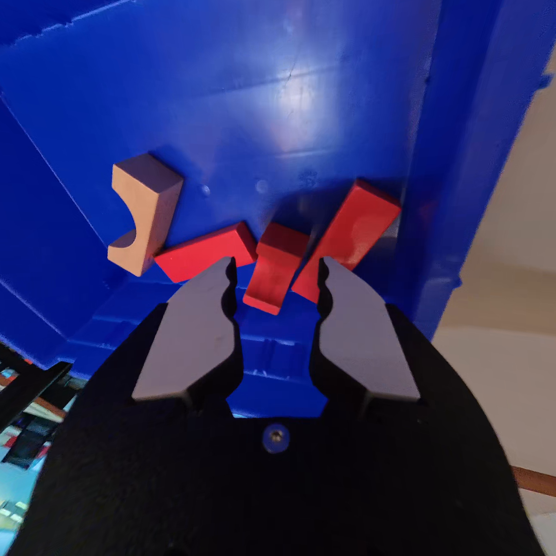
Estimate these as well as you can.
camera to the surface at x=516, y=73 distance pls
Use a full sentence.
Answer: From the viewpoint of this photo, the surface at x=516, y=73 is 6.4cm away.
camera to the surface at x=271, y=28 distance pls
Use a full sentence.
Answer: From where the picture was taken, the surface at x=271, y=28 is about 10.6cm away.
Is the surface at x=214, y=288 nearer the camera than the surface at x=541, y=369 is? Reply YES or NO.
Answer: YES
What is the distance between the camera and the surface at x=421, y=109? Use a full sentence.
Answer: Looking through the camera, the surface at x=421, y=109 is about 11.0cm away.
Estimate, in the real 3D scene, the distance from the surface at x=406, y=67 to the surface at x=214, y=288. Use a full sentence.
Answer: distance from the surface at x=406, y=67 to the surface at x=214, y=288 is roughly 12.8cm
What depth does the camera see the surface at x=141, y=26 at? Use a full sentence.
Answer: The surface at x=141, y=26 has a depth from the camera of 11.7cm.
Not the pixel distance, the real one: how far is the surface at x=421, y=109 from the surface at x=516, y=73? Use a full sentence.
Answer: The surface at x=421, y=109 and the surface at x=516, y=73 sit about 5.1cm from each other.
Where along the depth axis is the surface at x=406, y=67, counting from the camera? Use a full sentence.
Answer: The range from the camera to the surface at x=406, y=67 is 10.3cm.
